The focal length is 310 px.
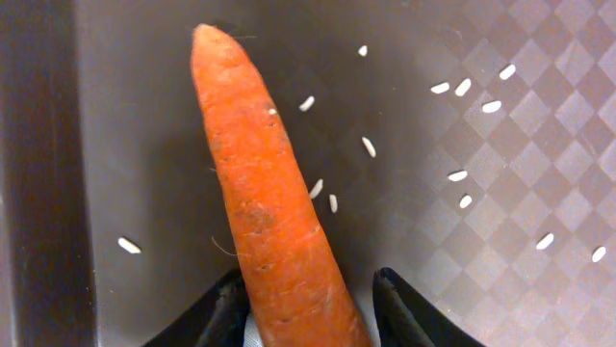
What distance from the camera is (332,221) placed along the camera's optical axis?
10.0cm

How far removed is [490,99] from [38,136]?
141mm

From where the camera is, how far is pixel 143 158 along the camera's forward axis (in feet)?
0.302

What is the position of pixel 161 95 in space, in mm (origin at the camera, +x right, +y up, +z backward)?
(-44, 23, -92)

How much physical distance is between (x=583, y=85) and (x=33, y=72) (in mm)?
178

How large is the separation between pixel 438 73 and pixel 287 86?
51 mm

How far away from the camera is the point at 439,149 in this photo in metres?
0.105

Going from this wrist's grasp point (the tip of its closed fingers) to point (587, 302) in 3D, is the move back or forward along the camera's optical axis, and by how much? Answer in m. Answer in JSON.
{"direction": "forward", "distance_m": 0.020}

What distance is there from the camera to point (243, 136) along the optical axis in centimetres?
7.8

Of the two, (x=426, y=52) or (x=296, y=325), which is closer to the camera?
(x=296, y=325)

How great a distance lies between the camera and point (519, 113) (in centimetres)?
10.8

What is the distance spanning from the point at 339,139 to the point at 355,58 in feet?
0.086

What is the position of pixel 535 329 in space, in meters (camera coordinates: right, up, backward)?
(0.082, -0.057, -0.113)

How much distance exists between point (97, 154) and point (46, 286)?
0.134 feet

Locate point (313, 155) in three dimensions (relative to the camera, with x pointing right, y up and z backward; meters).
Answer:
(0.001, 0.006, -0.099)

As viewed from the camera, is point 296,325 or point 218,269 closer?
point 296,325

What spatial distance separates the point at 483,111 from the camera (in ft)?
0.349

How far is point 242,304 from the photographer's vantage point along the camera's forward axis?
8.8cm

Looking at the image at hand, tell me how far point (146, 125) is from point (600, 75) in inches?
6.14

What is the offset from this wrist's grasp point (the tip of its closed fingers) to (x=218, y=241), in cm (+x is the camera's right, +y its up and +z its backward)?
(-2.7, 1.3, -0.1)

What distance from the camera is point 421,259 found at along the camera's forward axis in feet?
0.346

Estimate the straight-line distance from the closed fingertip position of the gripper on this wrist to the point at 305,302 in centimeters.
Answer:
1.9

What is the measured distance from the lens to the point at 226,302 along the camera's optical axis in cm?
7.4

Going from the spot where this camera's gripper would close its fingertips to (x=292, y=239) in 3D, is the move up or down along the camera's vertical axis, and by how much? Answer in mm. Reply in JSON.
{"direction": "up", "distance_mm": 18}
